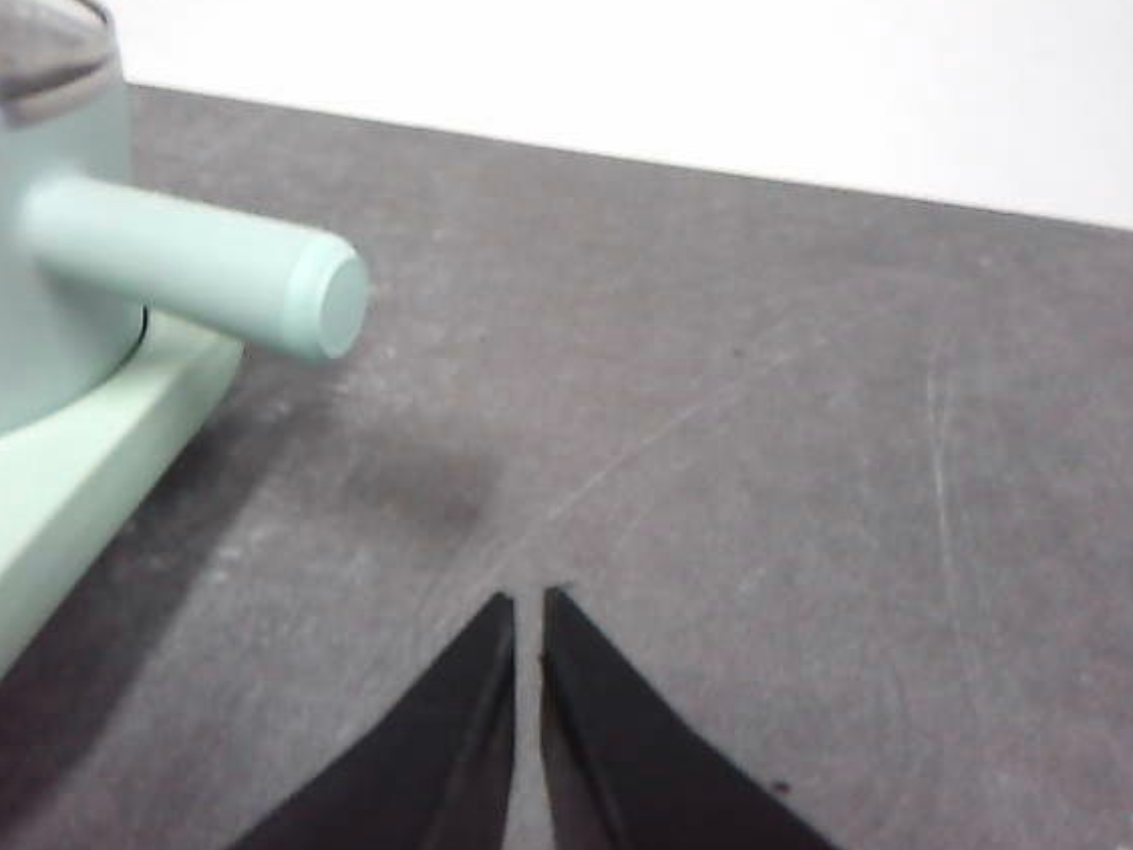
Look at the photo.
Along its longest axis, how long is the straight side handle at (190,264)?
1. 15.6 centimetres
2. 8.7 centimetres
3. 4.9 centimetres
2. 8.7 centimetres
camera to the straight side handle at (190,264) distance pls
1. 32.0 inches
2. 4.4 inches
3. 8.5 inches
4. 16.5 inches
3. 8.5 inches
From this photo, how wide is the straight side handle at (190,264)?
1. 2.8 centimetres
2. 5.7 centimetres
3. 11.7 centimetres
1. 2.8 centimetres
